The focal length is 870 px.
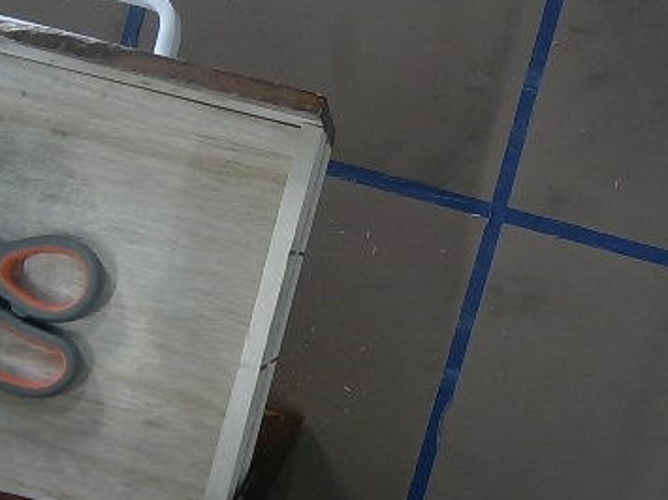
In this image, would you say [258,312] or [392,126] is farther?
[392,126]

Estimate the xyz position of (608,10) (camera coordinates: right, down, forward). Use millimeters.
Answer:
(166, -145, 514)

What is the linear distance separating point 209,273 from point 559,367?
23.4 centimetres

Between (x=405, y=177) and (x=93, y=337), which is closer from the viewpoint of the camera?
(x=93, y=337)

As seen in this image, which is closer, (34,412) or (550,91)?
(34,412)

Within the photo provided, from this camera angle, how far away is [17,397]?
43.0 cm

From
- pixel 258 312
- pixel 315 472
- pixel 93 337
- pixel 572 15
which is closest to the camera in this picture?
pixel 258 312

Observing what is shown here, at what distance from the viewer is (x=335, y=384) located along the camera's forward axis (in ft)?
1.790

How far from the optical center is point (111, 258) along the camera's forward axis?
1.411 ft

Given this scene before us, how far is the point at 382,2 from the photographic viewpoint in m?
0.526

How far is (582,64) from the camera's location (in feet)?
1.699

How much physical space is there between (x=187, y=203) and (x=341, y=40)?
0.165 meters

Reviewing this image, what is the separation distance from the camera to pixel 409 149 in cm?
53.1

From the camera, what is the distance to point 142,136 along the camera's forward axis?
42.9 centimetres

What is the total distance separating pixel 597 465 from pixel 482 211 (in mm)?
174

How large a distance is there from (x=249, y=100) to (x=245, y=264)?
0.291ft

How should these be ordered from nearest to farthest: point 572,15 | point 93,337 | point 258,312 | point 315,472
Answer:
point 258,312 → point 93,337 → point 572,15 → point 315,472

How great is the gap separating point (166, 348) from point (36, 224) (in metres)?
0.087

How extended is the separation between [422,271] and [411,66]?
12.5cm

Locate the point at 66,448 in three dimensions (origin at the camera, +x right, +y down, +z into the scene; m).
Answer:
(-0.126, 0.094, 0.428)

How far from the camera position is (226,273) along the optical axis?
42.3cm

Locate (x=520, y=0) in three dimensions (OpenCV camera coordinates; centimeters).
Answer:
(11.2, -15.1, 51.9)

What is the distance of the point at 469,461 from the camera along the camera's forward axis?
0.542m
